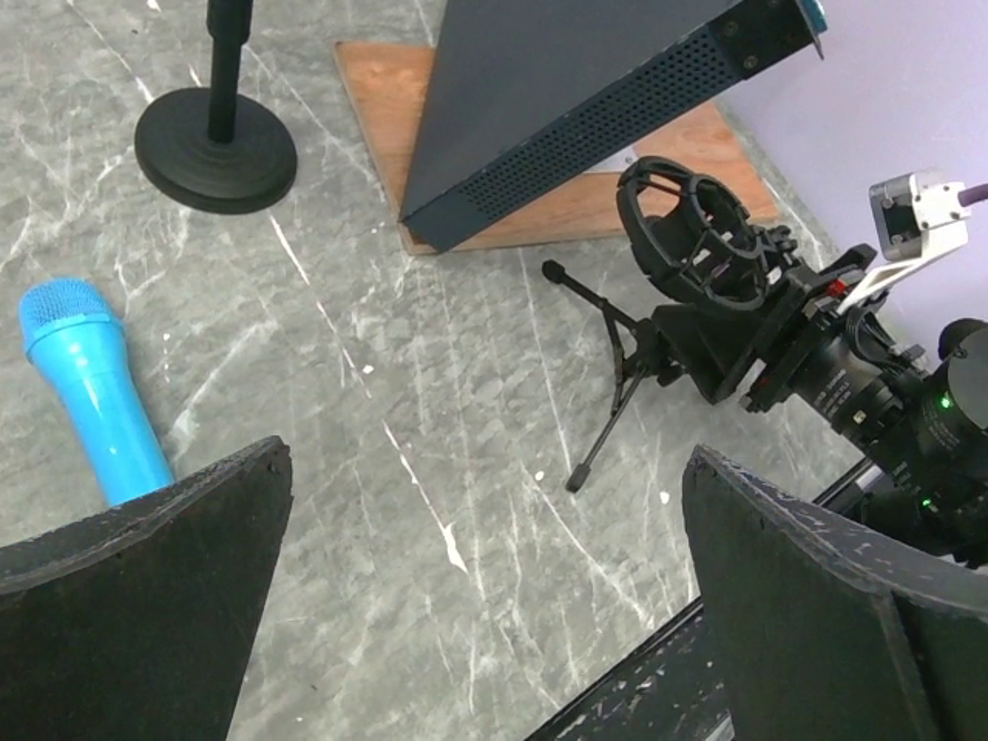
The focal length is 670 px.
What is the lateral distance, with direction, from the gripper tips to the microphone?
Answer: 23.1 centimeters left
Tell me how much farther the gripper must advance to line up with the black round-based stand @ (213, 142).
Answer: Around 34.4 centimeters
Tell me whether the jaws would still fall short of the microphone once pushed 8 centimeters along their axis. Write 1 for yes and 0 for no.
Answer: 1
